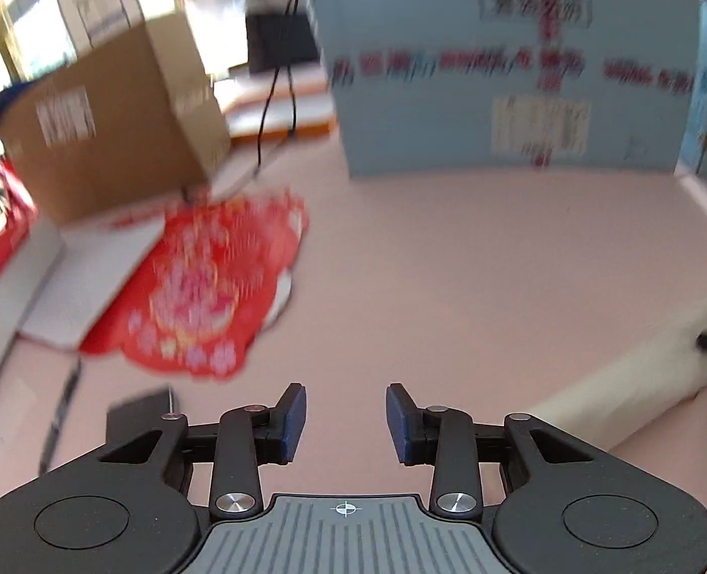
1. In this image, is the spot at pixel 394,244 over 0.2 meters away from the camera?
Yes
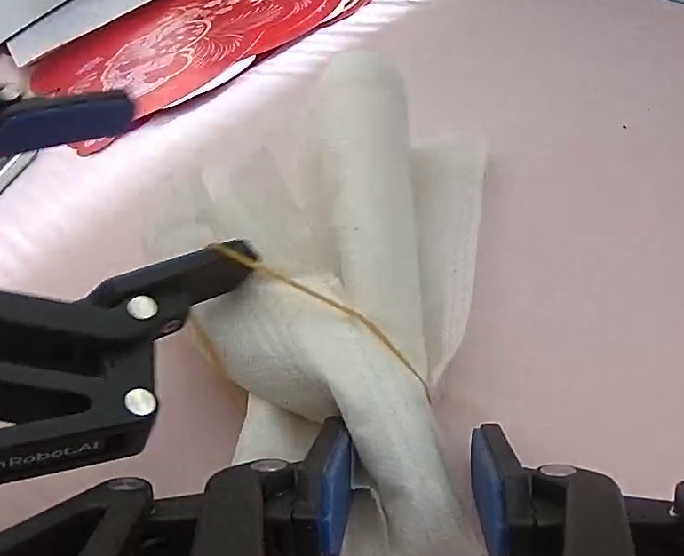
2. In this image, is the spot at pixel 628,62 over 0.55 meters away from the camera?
No
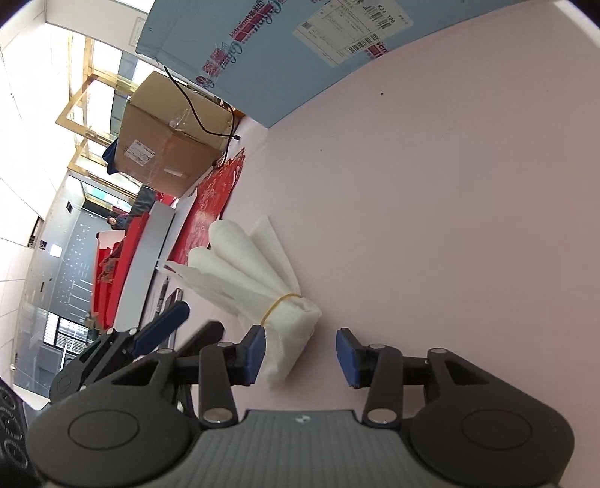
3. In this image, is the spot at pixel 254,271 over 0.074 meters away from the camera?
Yes
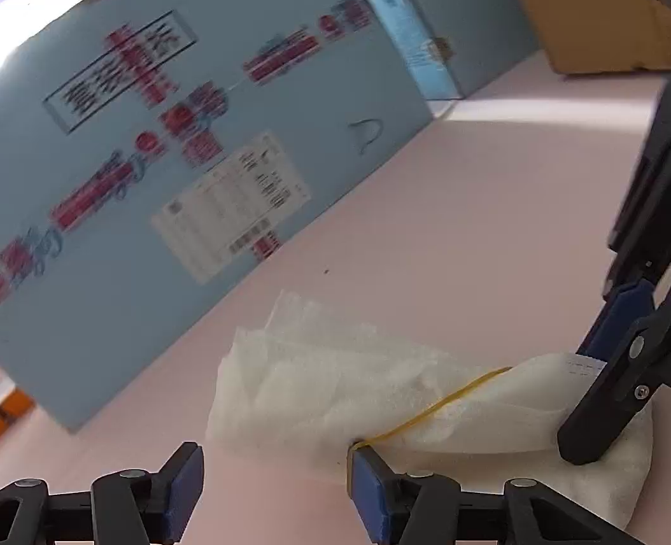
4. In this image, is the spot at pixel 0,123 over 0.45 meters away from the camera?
No
